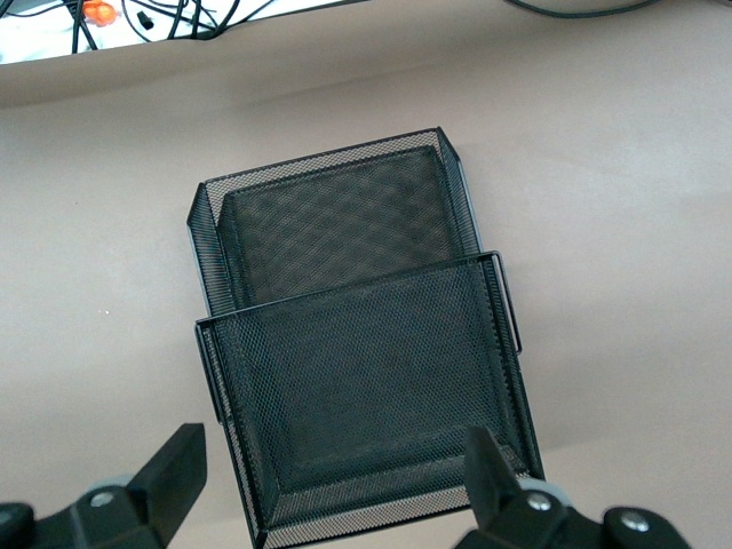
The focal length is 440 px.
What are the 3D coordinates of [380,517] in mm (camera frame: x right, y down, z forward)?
(9, 202, 368)

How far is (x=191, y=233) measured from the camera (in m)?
0.383

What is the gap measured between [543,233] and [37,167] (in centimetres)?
59.3

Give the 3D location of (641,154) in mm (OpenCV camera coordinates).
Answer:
(314, -140, 506)

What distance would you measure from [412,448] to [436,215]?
0.262 m

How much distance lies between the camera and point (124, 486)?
0.372 feet

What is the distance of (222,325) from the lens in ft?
1.217

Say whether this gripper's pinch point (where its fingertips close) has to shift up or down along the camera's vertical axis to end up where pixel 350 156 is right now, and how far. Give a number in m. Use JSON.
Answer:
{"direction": "up", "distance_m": 0.182}

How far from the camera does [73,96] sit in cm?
51.0

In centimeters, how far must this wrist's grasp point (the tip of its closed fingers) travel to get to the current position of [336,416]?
34.2

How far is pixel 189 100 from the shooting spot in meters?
0.509

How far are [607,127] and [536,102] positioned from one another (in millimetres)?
87

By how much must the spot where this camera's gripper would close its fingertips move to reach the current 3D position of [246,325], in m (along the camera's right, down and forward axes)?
(-0.095, -0.017, 0.218)

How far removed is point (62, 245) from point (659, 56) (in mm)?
726

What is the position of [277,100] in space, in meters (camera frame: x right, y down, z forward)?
(-0.106, -0.203, 0.508)

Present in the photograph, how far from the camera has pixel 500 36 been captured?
50.6 centimetres

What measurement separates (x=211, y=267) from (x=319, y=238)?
0.140 meters

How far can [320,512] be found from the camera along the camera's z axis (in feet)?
1.270

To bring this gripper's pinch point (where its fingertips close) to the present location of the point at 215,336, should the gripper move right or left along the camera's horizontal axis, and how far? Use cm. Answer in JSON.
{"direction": "left", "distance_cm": 11.8}

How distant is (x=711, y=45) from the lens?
1.657 ft

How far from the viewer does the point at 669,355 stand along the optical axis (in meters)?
0.507

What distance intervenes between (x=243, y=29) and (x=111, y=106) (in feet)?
0.583
